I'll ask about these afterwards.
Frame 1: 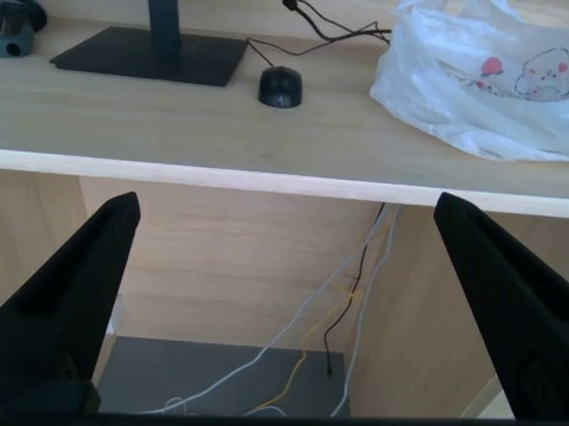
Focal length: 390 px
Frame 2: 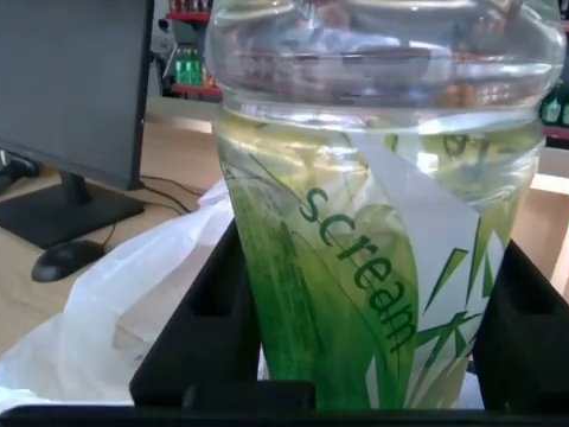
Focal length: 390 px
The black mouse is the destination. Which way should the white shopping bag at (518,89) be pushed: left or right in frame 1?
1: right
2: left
2
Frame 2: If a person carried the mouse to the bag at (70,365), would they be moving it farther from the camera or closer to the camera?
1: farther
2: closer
2
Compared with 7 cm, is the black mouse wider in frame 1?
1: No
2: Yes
1
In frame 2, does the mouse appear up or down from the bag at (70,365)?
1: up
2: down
1
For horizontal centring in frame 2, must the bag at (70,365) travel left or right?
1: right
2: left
1
